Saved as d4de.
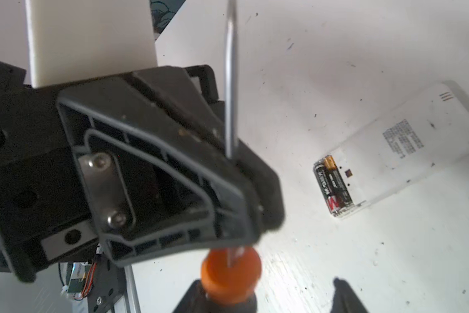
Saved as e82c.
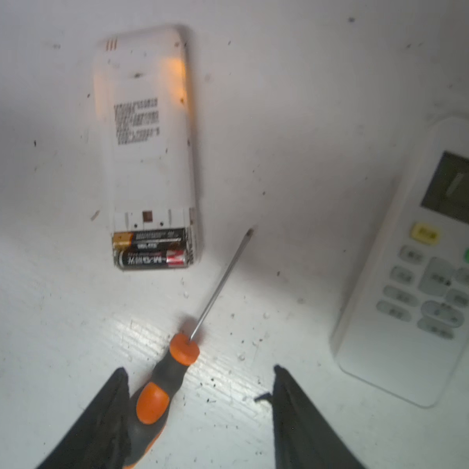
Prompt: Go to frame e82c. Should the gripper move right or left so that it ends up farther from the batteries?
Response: Right

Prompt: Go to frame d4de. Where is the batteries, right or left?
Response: Right

